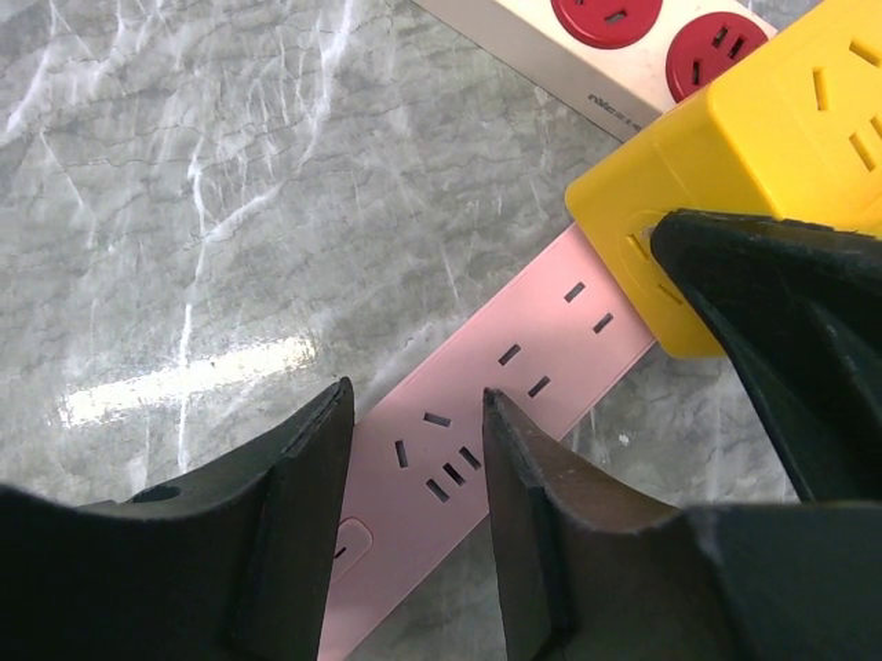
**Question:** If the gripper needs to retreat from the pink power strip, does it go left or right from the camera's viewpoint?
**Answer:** left

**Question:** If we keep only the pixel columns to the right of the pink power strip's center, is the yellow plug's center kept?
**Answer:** yes

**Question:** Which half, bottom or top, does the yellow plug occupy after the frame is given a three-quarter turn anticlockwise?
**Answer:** bottom

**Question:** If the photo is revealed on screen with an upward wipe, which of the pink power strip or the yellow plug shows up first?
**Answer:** the pink power strip

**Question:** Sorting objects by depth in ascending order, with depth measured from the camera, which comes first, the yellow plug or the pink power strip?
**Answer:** the yellow plug

